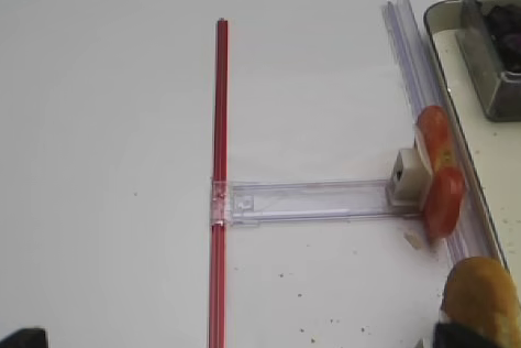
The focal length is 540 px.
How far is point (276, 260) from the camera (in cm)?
38.1
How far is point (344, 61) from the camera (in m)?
0.490
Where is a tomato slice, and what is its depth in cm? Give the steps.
Position in the image: (442, 206)
Opposite edges: (432, 239), (455, 168)
Size in pixels = √((455 − 432)² + (239 − 168)²) = 75 px
True size ≈ 4.9 cm
Distance = focal length × true size / size in pixels = 540 × 4.9 / 75 = 35.3 cm
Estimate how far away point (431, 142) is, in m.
0.362
